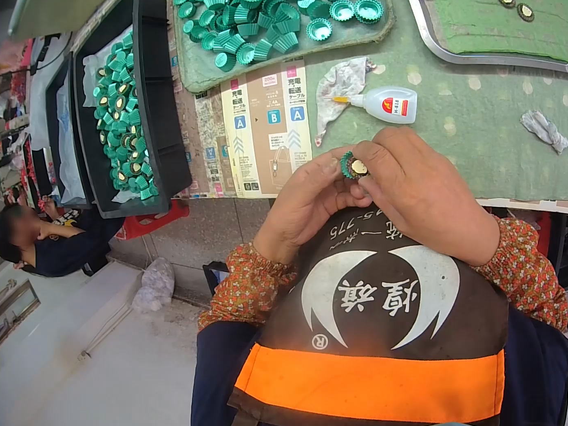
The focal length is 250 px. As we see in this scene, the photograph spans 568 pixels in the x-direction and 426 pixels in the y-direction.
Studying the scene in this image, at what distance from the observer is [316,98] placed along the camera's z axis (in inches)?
12.00

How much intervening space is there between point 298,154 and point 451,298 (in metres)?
0.267

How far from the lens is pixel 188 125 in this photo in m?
0.415

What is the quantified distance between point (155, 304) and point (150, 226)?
2.657 feet

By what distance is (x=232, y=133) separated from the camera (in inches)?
15.06

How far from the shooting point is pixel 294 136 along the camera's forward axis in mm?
344

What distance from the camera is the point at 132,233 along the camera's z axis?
1.193 m

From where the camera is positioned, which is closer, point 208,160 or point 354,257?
point 354,257

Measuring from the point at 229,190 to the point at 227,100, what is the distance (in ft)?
0.507

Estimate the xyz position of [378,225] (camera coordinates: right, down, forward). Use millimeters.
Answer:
(107, 14, 274)

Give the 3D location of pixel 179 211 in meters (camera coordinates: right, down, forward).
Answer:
(-0.666, -0.016, 1.495)

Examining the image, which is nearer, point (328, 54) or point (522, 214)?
point (328, 54)

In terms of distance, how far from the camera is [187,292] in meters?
1.984

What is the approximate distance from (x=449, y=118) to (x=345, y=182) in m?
0.162

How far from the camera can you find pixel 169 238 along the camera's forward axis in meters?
1.850

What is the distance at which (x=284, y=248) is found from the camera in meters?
0.324

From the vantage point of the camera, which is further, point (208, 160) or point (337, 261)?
point (208, 160)

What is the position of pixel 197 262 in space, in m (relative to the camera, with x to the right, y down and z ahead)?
(-0.673, 0.373, 1.829)

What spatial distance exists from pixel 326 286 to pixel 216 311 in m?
0.216

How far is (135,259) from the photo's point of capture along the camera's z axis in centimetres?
226.1

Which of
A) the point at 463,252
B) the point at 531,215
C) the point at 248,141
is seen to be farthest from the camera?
the point at 531,215

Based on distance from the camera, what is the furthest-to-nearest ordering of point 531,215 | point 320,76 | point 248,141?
1. point 531,215
2. point 248,141
3. point 320,76

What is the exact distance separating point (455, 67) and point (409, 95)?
0.277ft
